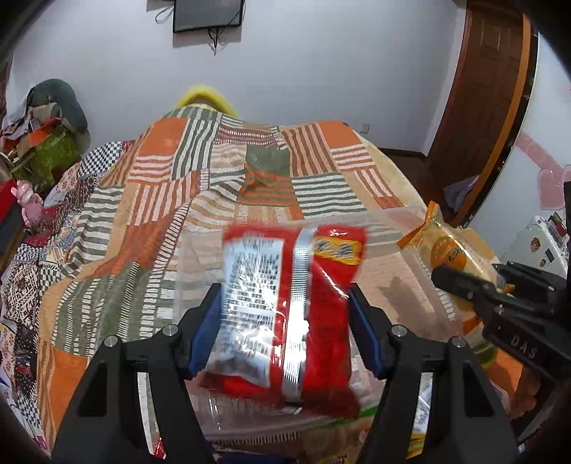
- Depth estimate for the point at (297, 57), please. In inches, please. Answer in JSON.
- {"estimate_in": 42.7}
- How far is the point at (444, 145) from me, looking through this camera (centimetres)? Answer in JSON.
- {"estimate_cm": 157.9}
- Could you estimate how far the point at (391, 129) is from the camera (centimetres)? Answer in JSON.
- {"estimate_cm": 165.9}
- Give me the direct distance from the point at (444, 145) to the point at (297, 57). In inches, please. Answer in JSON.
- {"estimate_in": 61.5}
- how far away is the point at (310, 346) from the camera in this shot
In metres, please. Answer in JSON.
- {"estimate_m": 0.086}
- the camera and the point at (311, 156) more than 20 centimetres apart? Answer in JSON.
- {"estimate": true}
